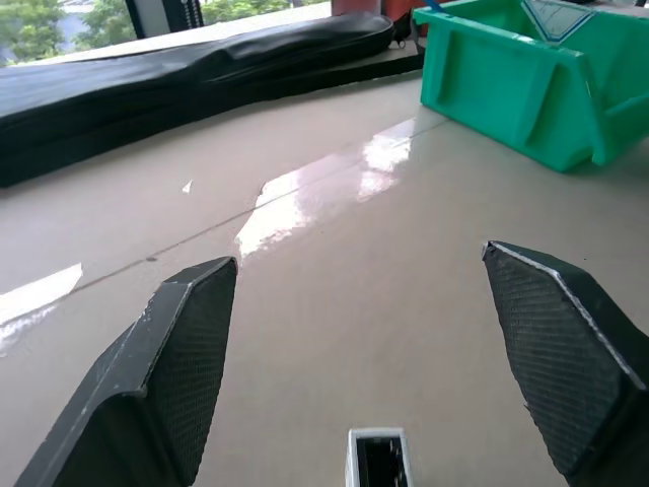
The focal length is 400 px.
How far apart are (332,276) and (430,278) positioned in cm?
5.1

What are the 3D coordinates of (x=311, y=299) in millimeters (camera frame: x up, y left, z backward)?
(-27, 6, -194)

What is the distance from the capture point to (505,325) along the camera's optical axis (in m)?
0.093

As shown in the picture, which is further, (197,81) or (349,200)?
(197,81)

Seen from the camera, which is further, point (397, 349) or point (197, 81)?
point (197, 81)

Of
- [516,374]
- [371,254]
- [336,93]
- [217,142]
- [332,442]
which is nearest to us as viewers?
[516,374]

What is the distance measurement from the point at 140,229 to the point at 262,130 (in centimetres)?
14.2

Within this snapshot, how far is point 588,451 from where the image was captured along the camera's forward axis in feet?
0.208

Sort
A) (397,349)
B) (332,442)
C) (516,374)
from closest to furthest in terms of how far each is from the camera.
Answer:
(516,374), (332,442), (397,349)

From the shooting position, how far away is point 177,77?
342mm

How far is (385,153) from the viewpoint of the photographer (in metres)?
0.301

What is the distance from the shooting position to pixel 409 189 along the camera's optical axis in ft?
0.877

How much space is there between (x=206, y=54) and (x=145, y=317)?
14.01 inches

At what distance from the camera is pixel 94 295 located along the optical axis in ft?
0.647

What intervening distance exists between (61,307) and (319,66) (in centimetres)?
33.2

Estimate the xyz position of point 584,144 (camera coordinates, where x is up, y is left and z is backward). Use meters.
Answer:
(0.065, -0.169, -0.258)

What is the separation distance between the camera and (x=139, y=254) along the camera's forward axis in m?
0.220

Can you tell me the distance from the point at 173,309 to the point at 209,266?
0.021 meters

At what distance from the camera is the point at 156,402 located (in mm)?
61

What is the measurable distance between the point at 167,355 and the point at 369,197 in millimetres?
209

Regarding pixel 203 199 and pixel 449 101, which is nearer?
pixel 203 199

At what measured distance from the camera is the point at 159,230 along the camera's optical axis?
0.235 m

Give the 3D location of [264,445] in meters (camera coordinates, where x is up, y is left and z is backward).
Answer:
(-0.071, 0.022, -0.140)
